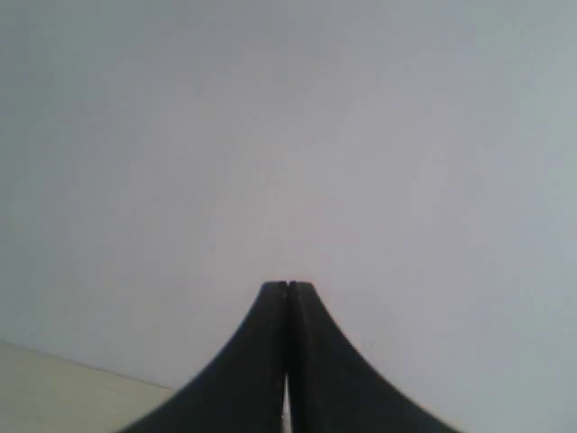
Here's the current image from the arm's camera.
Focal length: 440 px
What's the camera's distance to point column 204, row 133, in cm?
62.2
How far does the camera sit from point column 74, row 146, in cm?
59.2
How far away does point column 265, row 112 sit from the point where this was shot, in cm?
63.3
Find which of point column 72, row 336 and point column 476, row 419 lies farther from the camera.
point column 476, row 419
